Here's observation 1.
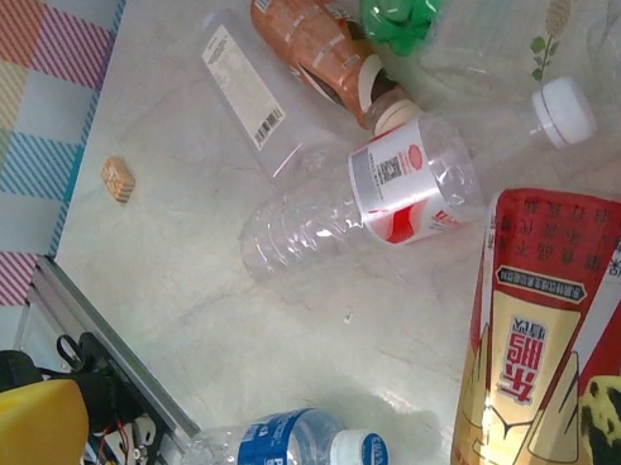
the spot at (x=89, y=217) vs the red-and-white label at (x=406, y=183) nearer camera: the red-and-white label at (x=406, y=183)
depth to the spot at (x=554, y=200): 0.20 m
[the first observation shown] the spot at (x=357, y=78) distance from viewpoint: 0.32 m
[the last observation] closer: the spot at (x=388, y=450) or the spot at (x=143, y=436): the spot at (x=388, y=450)
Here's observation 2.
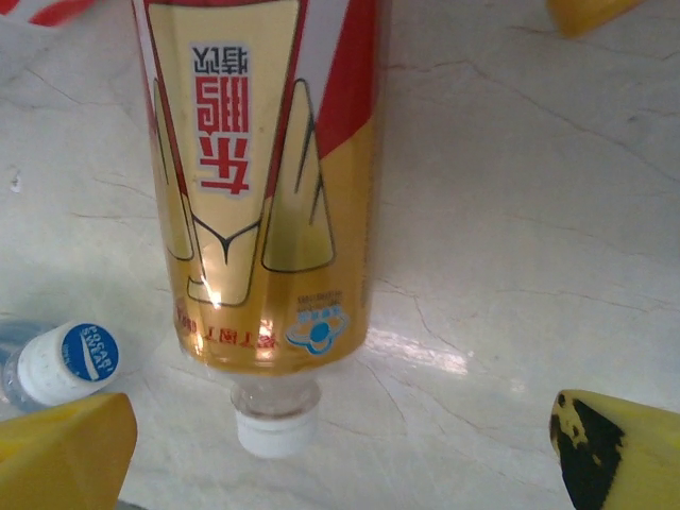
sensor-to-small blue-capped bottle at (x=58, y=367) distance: 0.15 m
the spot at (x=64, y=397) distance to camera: 0.16 m
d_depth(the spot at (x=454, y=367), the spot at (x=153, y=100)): 0.06 m
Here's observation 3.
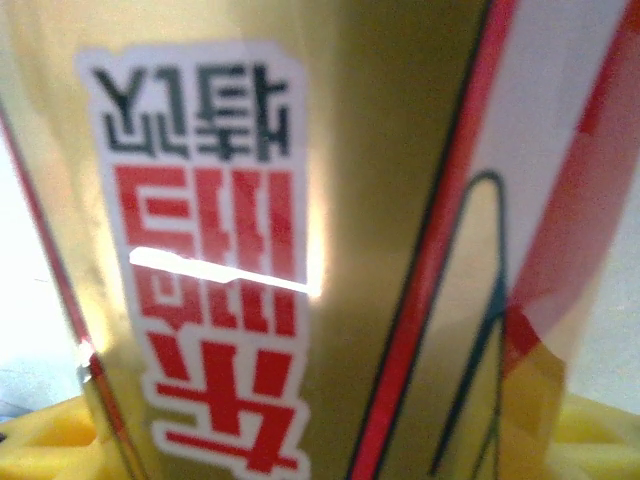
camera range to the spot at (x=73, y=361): 0.14 m
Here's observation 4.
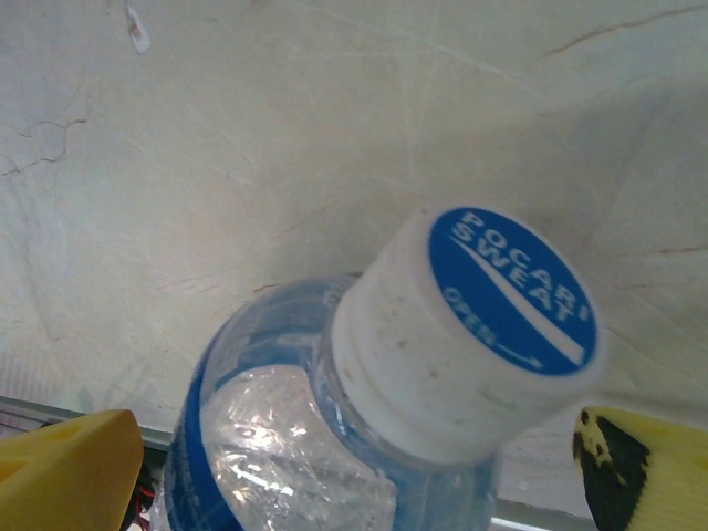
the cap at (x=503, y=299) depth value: 0.05 m
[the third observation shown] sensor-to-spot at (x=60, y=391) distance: 0.15 m
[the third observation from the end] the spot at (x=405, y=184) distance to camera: 0.15 m
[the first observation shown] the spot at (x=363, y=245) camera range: 0.29 m
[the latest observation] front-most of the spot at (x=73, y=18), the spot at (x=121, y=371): the spot at (x=73, y=18)
